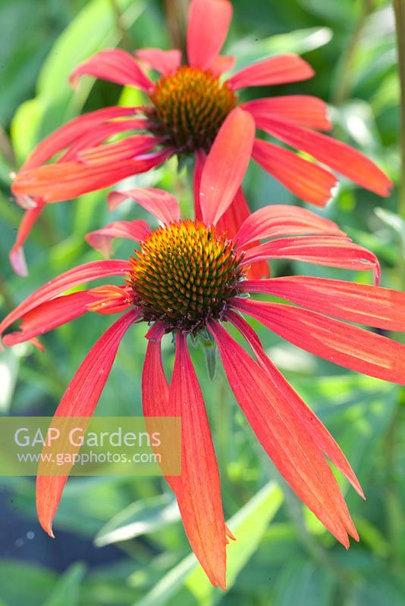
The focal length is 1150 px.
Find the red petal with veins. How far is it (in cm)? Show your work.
Pixel: (82, 407)
Edges: (41, 525), (132, 309)
Size in pixels = √((132 − 41)² + (525 − 309)²) = 234 px
Physical size ≈ 5.4 cm
Distance from the camera = focal length × physical size ÷ size in pixels = 1150 × 5.4 ÷ 234 = 26.5 cm
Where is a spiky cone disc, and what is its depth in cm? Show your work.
Pixel: (184, 276)
Edges: (142, 309), (230, 241)
Size in pixels = √((230 − 142)² + (309 − 241)²) = 111 px
Physical size ≈ 2.7 cm
Distance from the camera = focal length × physical size ÷ size in pixels = 1150 × 2.7 ÷ 111 = 28.0 cm
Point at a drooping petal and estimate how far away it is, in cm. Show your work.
Pixel: (198, 469)
Edges: (177, 332), (214, 585)
Size in pixels = √((214 − 177)² + (585 − 332)²) = 256 px
Physical size ≈ 5.4 cm
Distance from the camera = focal length × physical size ÷ size in pixels = 1150 × 5.4 ÷ 256 = 24.3 cm
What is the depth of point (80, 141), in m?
0.337
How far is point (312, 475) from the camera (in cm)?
24.0
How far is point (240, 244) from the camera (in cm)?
28.6
